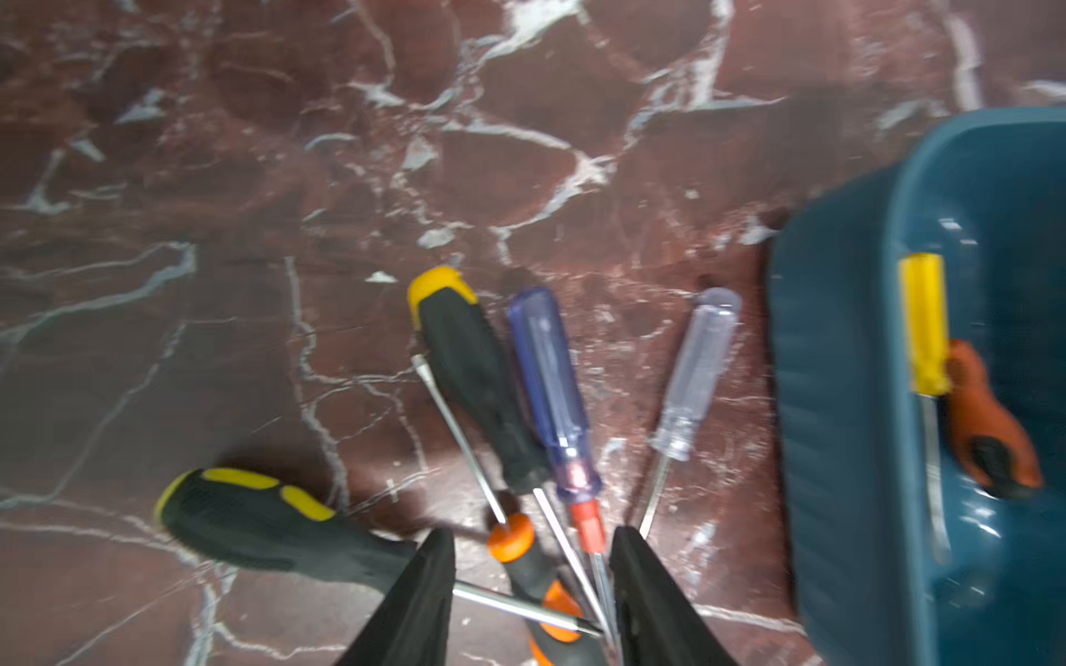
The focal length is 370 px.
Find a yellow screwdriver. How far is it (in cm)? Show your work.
Location: (919, 267)
Edges: (920, 252), (942, 563)
Size in the image = sqrt((942 - 920)^2 + (563 - 252)^2) = 312 px
Actual size ≈ 16.6 cm
Depth = focal length * actual size / size in the image = 370 * 16.6 / 312 = 19.7 cm
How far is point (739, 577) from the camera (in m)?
0.185
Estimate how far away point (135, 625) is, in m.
0.131
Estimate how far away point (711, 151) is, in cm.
18.0
